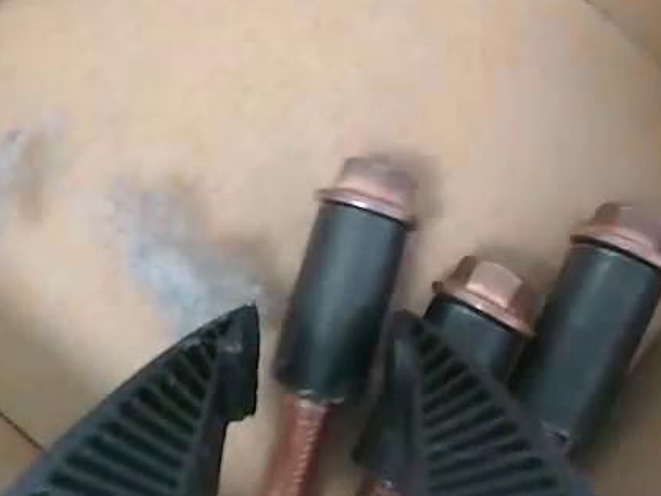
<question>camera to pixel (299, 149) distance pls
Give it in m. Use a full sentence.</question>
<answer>The range from the camera to pixel (299, 149) is 0.155 m.</answer>
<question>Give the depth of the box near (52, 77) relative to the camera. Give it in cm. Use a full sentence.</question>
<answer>Measured from the camera, the box near (52, 77) is 15.5 cm away.</answer>
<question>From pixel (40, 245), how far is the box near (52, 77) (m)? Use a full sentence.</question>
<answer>The estimated distance from the box near (52, 77) to pixel (40, 245) is 0.037 m.</answer>
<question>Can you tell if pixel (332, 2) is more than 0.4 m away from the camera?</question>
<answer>No.</answer>
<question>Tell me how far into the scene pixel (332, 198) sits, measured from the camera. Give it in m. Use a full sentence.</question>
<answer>The distance from the camera to pixel (332, 198) is 0.138 m.</answer>
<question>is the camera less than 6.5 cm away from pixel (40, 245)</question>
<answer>No.</answer>
